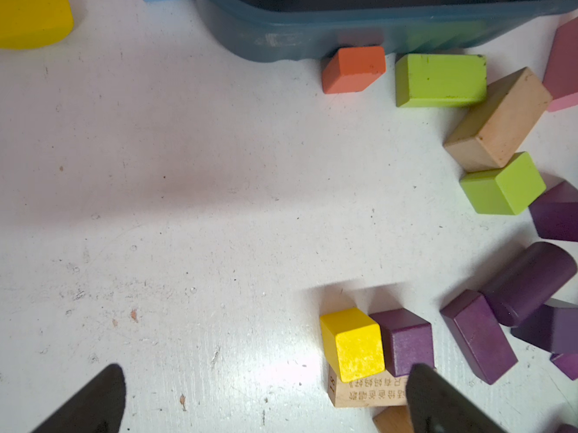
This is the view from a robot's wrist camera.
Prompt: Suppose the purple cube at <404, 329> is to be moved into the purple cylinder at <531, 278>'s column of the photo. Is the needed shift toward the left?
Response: no

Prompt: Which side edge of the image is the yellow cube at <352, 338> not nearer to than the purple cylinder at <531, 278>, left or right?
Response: right

